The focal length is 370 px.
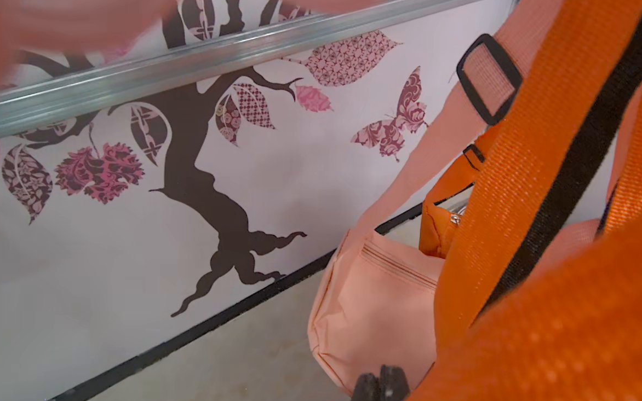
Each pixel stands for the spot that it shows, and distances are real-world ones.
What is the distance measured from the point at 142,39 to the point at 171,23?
0.108 ft

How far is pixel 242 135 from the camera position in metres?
0.54

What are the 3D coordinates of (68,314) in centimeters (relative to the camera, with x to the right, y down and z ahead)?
(-34.0, 14.6, 56.7)

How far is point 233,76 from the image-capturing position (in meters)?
0.49

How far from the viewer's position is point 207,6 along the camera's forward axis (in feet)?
1.39

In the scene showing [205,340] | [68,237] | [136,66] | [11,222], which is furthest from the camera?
[205,340]

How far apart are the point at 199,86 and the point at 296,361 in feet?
1.35

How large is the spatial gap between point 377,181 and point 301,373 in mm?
358

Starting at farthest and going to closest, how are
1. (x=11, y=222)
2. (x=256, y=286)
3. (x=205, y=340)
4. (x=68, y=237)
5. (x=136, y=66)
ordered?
(x=256, y=286), (x=205, y=340), (x=68, y=237), (x=11, y=222), (x=136, y=66)

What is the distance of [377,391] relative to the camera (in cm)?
8.5

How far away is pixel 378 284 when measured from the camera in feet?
1.27

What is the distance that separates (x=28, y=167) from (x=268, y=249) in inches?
13.87

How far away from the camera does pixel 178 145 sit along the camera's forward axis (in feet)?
1.67

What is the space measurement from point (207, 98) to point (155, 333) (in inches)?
15.47

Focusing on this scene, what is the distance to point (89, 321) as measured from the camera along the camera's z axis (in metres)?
0.59

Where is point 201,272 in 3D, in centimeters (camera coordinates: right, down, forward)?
(-19.0, 10.9, 64.6)

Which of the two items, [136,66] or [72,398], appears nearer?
[136,66]

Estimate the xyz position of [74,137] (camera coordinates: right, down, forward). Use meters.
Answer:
(-0.265, -0.066, 0.445)

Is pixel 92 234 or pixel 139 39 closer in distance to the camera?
pixel 139 39

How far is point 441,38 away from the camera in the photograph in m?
0.62

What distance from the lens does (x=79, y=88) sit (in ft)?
1.30

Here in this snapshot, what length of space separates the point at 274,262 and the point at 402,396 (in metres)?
0.65
